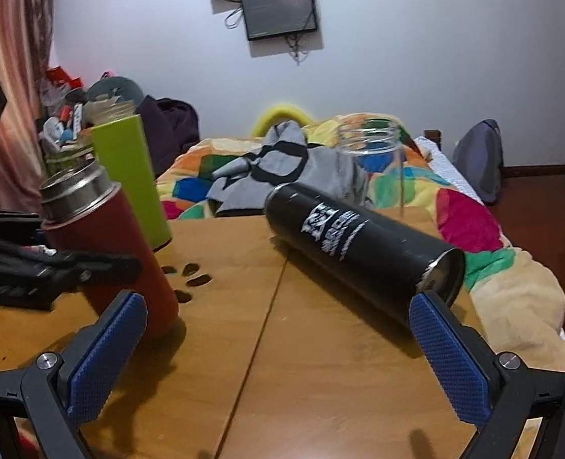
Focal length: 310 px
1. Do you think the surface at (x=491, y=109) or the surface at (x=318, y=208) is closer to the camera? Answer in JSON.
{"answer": "surface at (x=318, y=208)"}
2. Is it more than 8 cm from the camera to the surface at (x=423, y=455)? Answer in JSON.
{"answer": true}
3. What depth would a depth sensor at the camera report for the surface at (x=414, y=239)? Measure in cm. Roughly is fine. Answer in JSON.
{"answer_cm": 19}
